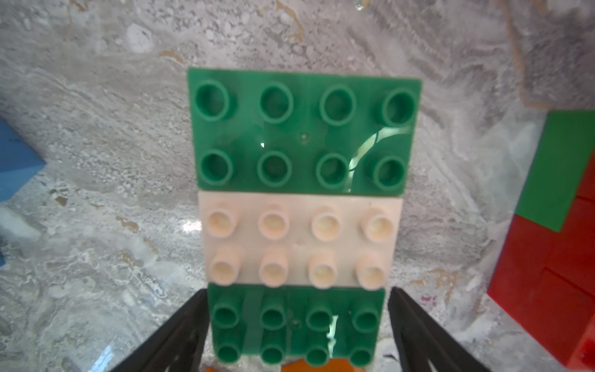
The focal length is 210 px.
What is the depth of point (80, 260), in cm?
11.4
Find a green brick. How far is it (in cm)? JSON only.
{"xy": [275, 141], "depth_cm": 5.9}
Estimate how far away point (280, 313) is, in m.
0.073
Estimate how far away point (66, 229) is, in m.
0.109
